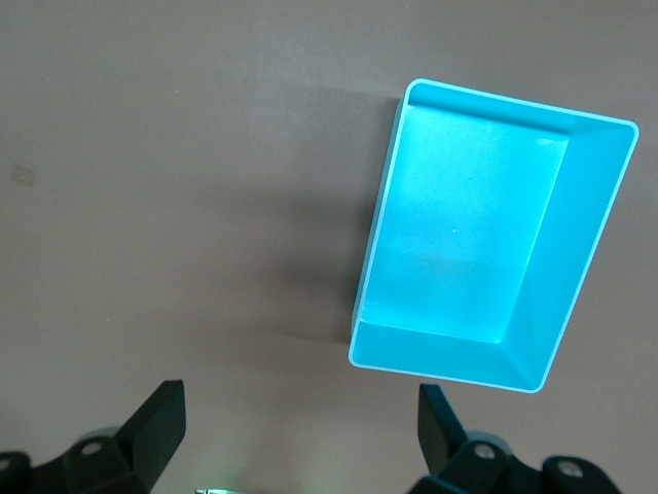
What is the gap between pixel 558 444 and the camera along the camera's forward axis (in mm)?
614

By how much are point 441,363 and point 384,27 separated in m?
0.404

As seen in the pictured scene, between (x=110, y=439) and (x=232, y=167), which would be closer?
(x=110, y=439)

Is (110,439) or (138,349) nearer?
(110,439)

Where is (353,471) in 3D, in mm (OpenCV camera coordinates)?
(34, 354, 626)

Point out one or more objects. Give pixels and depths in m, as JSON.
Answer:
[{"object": "box", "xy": [462, 227], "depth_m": 0.518}]

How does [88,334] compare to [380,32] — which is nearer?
[380,32]

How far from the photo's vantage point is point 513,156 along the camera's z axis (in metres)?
0.494

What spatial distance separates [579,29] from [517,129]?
125mm

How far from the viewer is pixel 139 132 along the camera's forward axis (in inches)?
19.02

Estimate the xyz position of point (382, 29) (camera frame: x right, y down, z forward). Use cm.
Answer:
(5.9, -25.2, 45.5)

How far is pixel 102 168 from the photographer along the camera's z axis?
0.495 meters

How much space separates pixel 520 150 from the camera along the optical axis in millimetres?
492

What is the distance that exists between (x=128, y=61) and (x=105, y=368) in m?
0.419

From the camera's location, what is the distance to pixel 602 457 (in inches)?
24.45

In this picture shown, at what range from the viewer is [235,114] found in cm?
47.9

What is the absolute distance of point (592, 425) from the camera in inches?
23.79

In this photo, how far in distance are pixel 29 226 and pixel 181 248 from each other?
199mm
